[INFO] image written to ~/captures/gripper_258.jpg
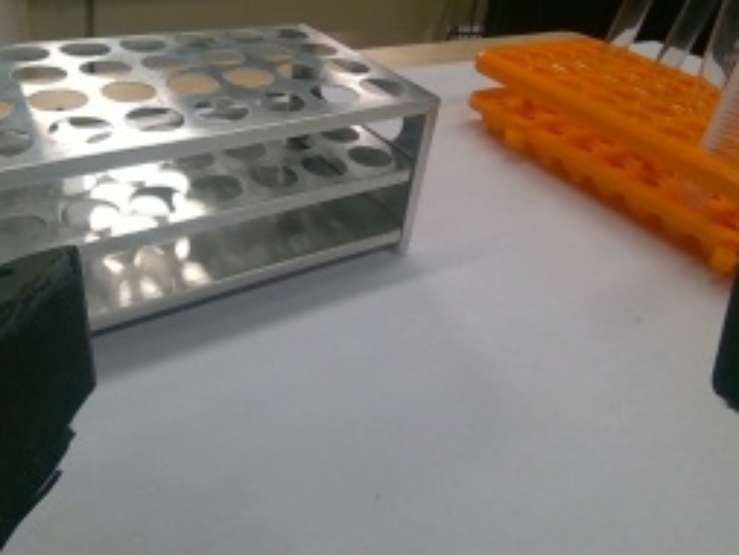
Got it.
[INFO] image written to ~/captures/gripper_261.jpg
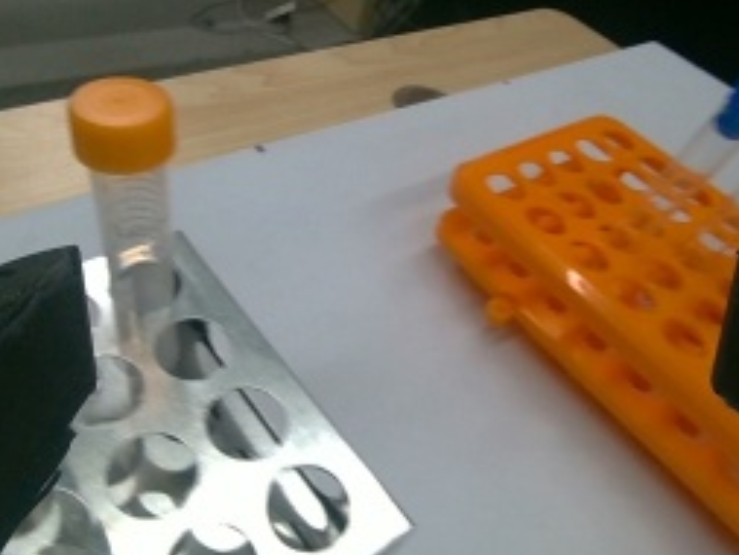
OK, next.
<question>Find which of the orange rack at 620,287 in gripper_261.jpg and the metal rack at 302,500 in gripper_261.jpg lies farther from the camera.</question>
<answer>the orange rack</answer>
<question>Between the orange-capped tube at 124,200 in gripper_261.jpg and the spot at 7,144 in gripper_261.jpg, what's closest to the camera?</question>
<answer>the orange-capped tube at 124,200 in gripper_261.jpg</answer>
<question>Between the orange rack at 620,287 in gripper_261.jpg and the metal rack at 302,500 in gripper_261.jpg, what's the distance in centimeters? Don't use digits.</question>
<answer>sixteen centimetres</answer>
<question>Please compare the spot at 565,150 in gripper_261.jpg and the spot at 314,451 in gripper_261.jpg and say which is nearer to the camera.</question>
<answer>the spot at 314,451 in gripper_261.jpg</answer>
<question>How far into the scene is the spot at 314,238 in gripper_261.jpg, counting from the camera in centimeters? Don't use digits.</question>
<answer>twenty-nine centimetres</answer>
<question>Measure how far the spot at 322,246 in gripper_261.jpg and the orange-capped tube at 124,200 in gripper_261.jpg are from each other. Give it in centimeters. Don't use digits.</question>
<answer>sixteen centimetres</answer>
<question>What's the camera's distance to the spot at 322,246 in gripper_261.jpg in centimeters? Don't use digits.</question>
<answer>twenty-nine centimetres</answer>
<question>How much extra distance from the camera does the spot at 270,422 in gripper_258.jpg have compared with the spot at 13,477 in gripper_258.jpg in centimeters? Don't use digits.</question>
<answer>thirteen centimetres</answer>
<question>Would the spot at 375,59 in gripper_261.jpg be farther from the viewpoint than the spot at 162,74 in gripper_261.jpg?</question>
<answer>nope</answer>
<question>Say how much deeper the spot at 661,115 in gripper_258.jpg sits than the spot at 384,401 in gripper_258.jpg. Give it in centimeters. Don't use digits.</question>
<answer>fourteen centimetres</answer>
